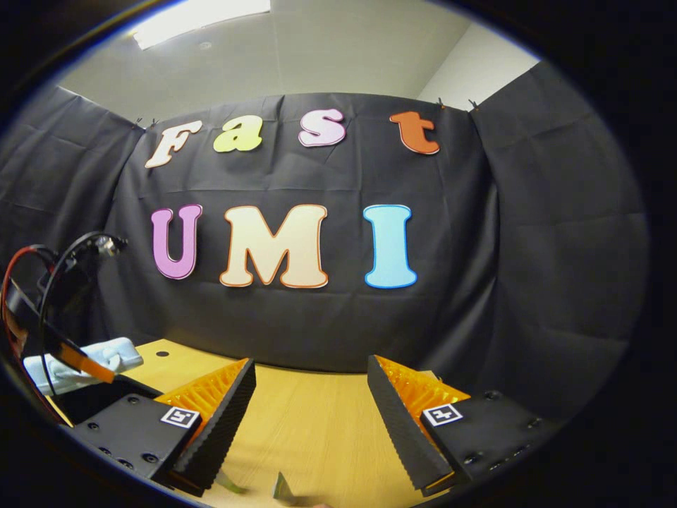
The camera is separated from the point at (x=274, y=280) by 27.3 inches.
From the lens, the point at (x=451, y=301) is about 27.9 inches away.
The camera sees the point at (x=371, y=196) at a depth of 29.5 inches.
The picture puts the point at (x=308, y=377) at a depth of 24.9 inches.
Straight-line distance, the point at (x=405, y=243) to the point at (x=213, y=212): 27.1 inches.
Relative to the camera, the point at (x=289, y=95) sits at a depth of 33.3 inches.
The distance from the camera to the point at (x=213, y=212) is 28.3 inches.
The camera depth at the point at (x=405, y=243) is 28.4 inches.
